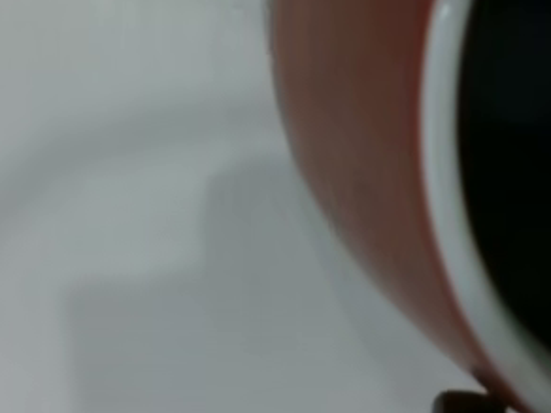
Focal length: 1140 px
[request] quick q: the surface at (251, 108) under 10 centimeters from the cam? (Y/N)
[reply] N
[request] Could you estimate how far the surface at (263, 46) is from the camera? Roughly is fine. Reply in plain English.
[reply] Its depth is about 19 centimeters.
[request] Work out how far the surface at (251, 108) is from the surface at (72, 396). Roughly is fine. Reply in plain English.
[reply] Estimated: 6 centimeters.
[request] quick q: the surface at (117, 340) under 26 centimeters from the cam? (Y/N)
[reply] Y
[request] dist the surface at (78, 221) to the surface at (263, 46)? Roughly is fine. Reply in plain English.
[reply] Approximately 4 centimeters.
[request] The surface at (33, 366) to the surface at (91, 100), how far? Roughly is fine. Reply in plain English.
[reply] Around 5 centimeters, point to point.
